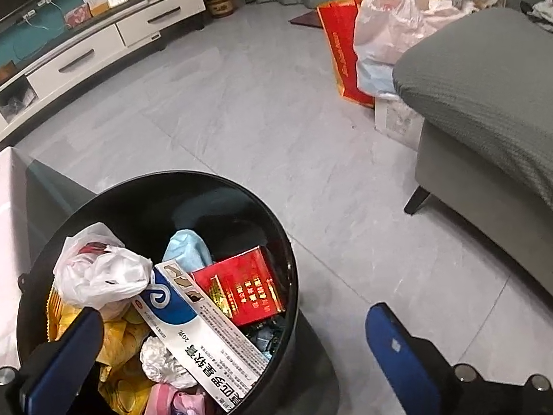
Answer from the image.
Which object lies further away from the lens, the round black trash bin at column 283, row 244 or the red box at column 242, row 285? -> red box
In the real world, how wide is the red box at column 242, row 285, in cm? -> 5.2
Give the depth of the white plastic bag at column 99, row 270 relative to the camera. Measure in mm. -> 183
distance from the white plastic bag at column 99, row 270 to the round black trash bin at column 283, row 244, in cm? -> 11.7
